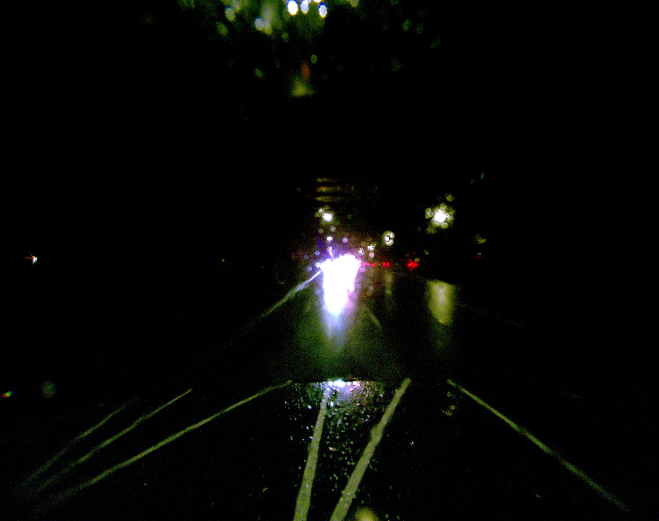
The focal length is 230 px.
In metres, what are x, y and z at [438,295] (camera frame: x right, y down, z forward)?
(4.83, 1.43, 10.33)

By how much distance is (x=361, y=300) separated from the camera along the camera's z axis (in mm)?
9732

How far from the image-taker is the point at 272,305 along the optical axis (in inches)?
312

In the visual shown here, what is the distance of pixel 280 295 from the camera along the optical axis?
10.1 meters

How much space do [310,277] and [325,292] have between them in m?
9.79

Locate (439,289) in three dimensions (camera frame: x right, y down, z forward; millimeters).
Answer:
(5733, 1379, 12142)

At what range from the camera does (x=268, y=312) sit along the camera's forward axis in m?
7.01

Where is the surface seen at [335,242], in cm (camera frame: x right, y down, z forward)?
(127, -519, 5765)

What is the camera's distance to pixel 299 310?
773cm

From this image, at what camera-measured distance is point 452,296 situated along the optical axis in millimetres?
9897

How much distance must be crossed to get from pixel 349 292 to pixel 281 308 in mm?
4571

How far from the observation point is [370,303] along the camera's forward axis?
8.92 metres

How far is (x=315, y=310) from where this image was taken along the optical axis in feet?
25.6

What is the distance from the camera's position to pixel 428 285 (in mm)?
14202

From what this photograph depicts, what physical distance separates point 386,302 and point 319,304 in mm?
2632

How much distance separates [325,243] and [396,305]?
51186 millimetres
